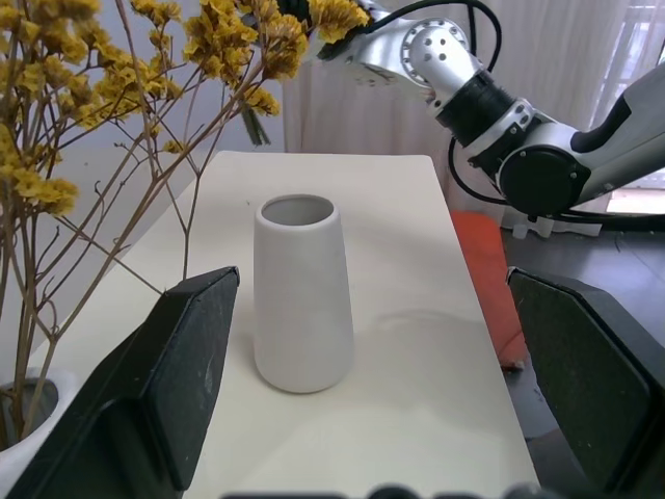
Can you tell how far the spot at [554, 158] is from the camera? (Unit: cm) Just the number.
31.8

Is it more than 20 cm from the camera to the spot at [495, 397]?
yes

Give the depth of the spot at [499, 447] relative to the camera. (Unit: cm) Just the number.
27.9

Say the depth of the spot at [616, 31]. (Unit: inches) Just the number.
47.5

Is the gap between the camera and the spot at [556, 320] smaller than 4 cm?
no

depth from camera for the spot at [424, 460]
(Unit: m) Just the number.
0.273

